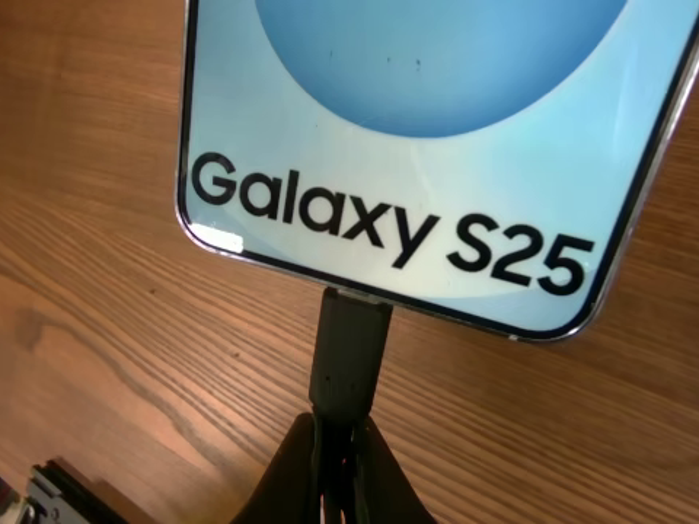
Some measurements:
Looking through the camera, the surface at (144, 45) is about 42.8 cm away.
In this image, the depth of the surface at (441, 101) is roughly 6.1 cm.
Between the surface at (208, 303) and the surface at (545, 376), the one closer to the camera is the surface at (545, 376).
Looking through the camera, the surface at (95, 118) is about 45.0 cm away.
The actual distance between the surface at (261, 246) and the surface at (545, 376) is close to 24.7 cm.
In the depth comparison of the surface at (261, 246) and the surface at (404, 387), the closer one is the surface at (261, 246).
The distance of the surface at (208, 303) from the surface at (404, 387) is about 17.1 cm.
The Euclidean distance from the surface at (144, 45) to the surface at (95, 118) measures 8.6 cm.
